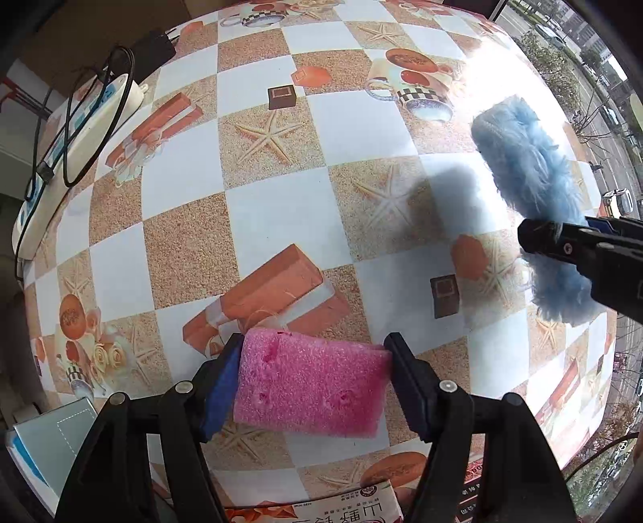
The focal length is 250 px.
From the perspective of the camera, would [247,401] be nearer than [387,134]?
Yes

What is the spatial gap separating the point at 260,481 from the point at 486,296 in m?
0.211

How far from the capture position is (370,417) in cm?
9.8

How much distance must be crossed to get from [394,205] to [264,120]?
0.106 metres

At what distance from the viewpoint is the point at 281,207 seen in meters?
0.143

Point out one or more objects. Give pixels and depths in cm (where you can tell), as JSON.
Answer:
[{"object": "black adapter", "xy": [155, 50]}, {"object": "pale box", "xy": [52, 443]}, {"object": "table", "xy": [281, 209], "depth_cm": 14.3}, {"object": "white power strip", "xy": [80, 121]}, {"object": "pink foam sponge", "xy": [314, 386], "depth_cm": 9.8}, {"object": "printed packet", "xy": [342, 507]}]

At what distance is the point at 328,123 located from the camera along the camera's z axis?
0.146 m

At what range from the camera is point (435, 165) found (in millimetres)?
146

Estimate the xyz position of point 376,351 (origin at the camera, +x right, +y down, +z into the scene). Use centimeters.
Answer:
(2.7, 3.4, 10.4)

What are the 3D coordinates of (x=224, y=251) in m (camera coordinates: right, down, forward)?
(-0.055, -0.014, 0.142)

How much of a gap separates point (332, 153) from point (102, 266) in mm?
192

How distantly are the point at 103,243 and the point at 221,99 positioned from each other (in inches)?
5.78

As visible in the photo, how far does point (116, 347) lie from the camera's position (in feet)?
0.452

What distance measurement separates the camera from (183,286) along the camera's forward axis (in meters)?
0.141

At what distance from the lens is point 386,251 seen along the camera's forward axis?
0.467 ft

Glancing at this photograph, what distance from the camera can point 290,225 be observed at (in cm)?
14.3

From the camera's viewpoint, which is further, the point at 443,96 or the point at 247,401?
the point at 443,96
